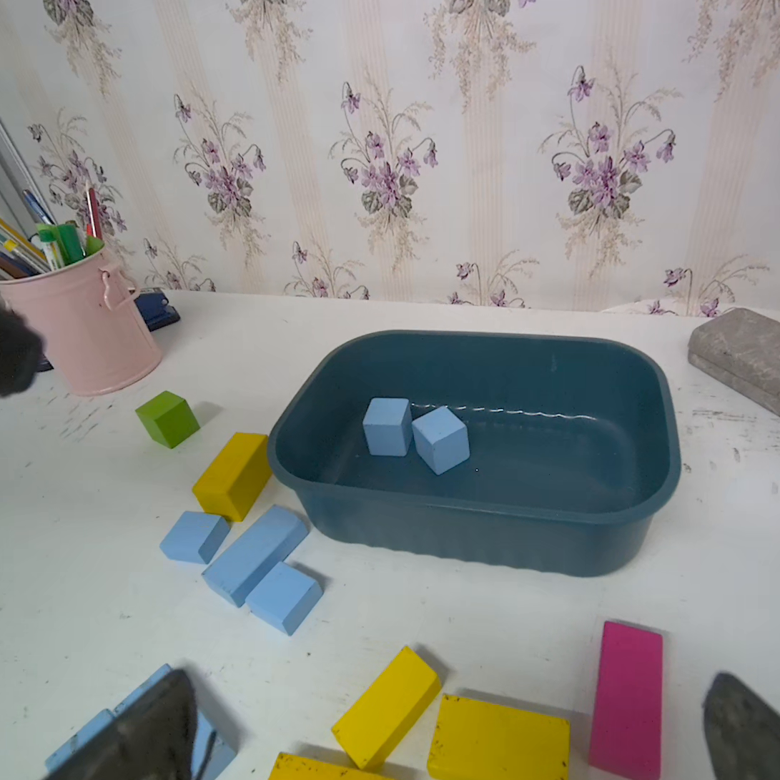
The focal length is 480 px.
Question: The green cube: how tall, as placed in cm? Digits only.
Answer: 3.1

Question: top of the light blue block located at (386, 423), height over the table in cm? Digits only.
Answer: 3.2

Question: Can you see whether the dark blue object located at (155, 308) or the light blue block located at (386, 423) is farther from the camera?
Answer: dark blue object

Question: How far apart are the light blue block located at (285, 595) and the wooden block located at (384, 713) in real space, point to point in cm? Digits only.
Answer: 9.0

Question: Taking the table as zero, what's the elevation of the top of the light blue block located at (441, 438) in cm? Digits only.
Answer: 3.1

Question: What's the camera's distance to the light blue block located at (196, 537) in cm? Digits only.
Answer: 31.9

